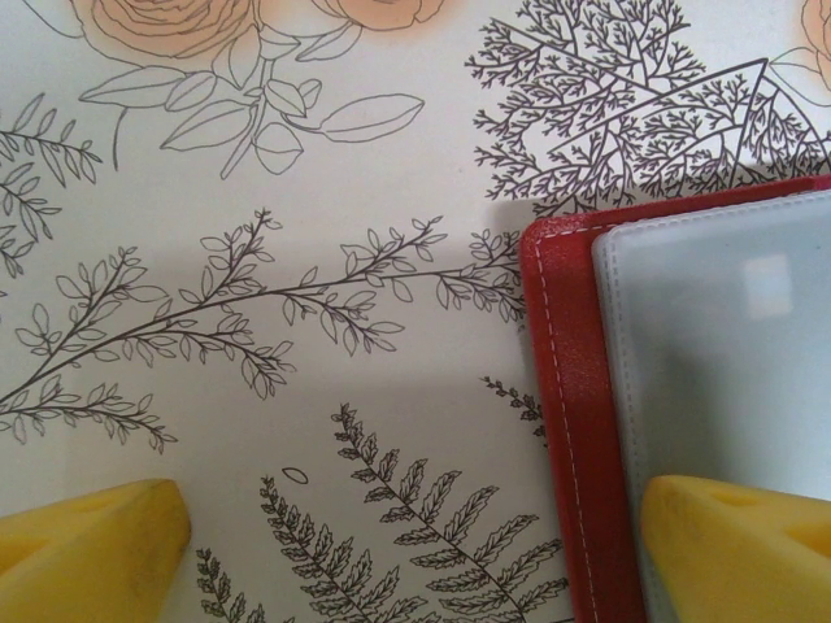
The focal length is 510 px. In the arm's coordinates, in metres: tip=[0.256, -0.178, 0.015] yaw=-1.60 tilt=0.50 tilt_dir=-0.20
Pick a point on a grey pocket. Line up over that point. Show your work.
Grey pocket: at (727, 338)
Spot straight below the gripper: (427, 490)
Gap right in the picture ~ 0.054 m
Gap up in the picture ~ 0.028 m
Picture right, in the arm's axes = (cos(yaw), sin(yaw)) = (cos(-1.60), sin(-1.60)) = (-0.029, -1.000)
Picture up, in the arm's axes = (-sin(yaw), cos(yaw)) = (1.000, -0.029)
Move = gap right * picture right + gap up * picture up = 0.054 * (-0.029, -1.000) + 0.028 * (1.000, -0.029) = (0.026, -0.055) m
Goal = tip + move = (0.256, -0.178) + (0.026, -0.055) = (0.282, -0.233) m
Distance to move = sqrt(0.026**2 + (-0.055)**2) = 0.061 m
Lined up to begin with (within 0.02 m)? 0.061 >= 0.02, so no
